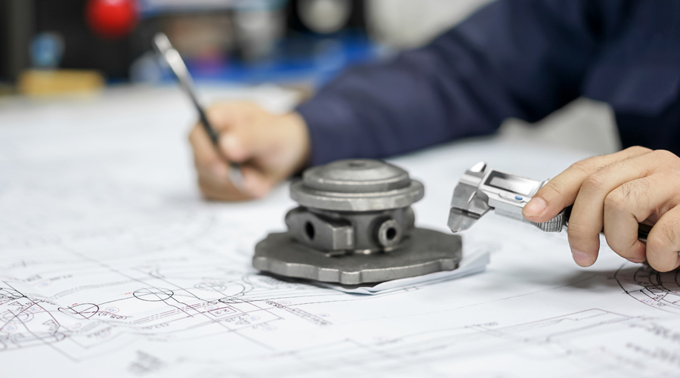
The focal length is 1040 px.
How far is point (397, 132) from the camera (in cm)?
104.7
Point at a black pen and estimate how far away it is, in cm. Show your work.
Location: (190, 91)
Edge pixels: (158, 32), (241, 187)
Size in pixels = sqrt((241 - 158)^2 + (187 - 32)^2) = 176 px
Actual size ≈ 14.8 cm
Depth = focal length * actual size / size in pixels = 1040 * 14.8 / 176 = 87.5 cm
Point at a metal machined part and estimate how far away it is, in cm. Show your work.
Location: (356, 227)
Edge pixels: (256, 246), (459, 237)
Size in pixels = sqrt((459 - 256)^2 + (246 - 237)^2) = 203 px
Actual size ≈ 13.3 cm
Depth = focal length * actual size / size in pixels = 1040 * 13.3 / 203 = 68.1 cm
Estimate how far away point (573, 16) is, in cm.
102.9
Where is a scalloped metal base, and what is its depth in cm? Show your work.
Location: (360, 264)
Edge pixels: (252, 263), (461, 255)
Size in pixels = sqrt((461 - 252)^2 + (263 - 255)^2) = 209 px
Actual size ≈ 13.7 cm
Depth = focal length * actual size / size in pixels = 1040 * 13.7 / 209 = 68.2 cm
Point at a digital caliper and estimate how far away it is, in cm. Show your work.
Location: (502, 199)
Edge pixels: (454, 192), (650, 227)
Size in pixels = sqrt((650 - 454)^2 + (227 - 192)^2) = 199 px
Actual size ≈ 12.7 cm
Depth = focal length * actual size / size in pixels = 1040 * 12.7 / 199 = 66.4 cm
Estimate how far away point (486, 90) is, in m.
1.09
